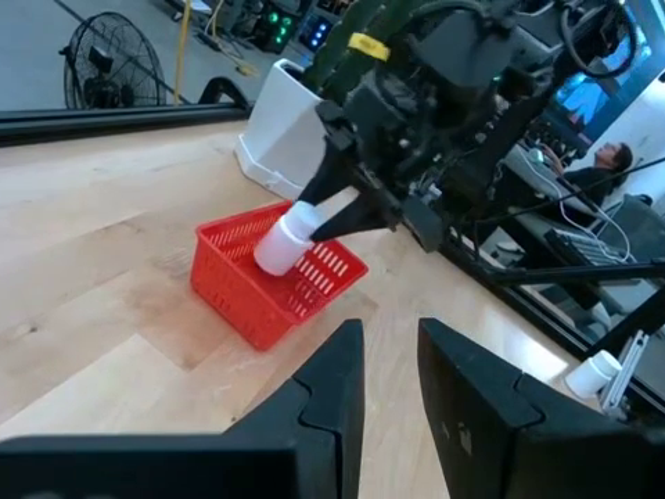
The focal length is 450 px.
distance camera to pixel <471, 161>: 72.7cm
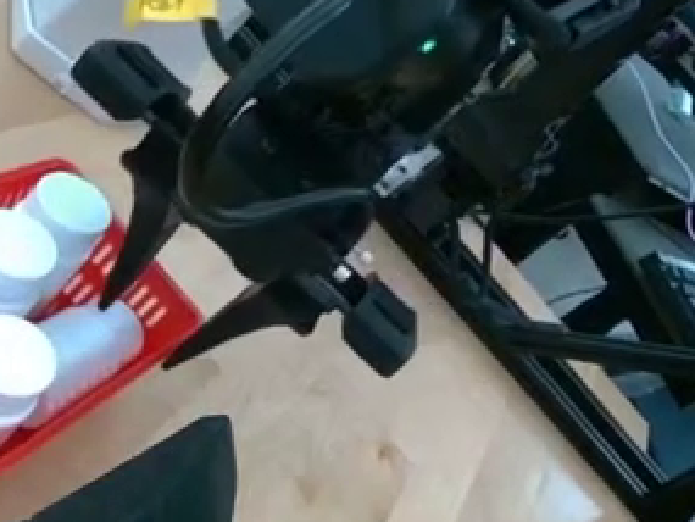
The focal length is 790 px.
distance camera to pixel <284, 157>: 28.3cm
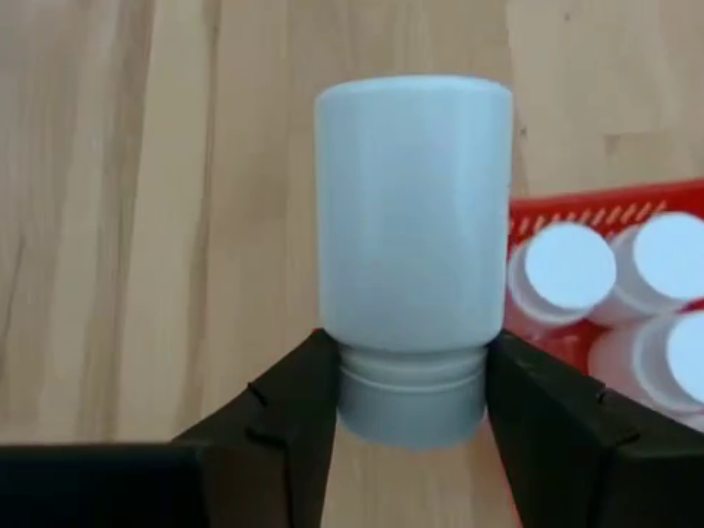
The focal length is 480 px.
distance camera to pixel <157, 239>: 28.4cm
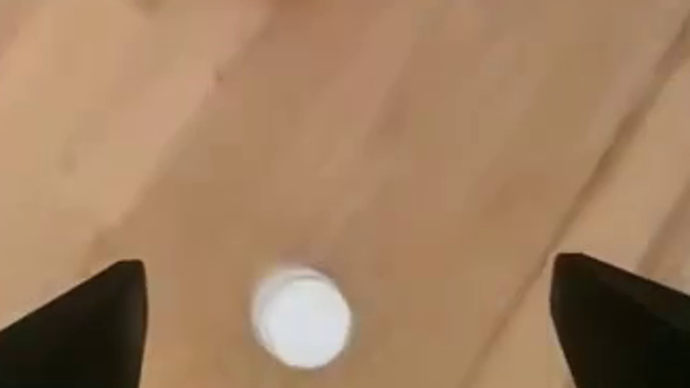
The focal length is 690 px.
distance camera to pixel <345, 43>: 35.1cm
